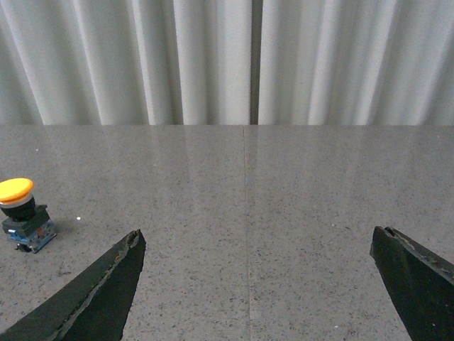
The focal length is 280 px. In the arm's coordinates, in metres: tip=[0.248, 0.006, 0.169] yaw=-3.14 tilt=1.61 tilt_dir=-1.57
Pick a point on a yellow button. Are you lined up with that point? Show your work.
Yellow button: pixel (15, 190)
Where the gripper would land if it went straight down: below the image
Offset right in the image ≈ -0.231 m
Offset up in the image ≈ 0.169 m
Image right, in the arm's axes = (cos(yaw), sin(yaw)) = (cos(-3.14), sin(-3.14)) = (-1.000, -0.002)
Image up, in the arm's axes = (-sin(yaw), cos(yaw)) = (0.002, -1.000)
Move = offset right × image right + offset up × image up = -0.231 × (-1.000, -0.002) + 0.169 × (0.002, -1.000) = (0.231, -0.169) m
New position = tip + move = (0.248, 0.006) + (0.231, -0.169) = (0.479, -0.163) m
Distance to move = √(0.231² + (-0.169)²) = 0.286 m
Lined up (within 0.02 m)? 0.286 ≥ 0.02, so no
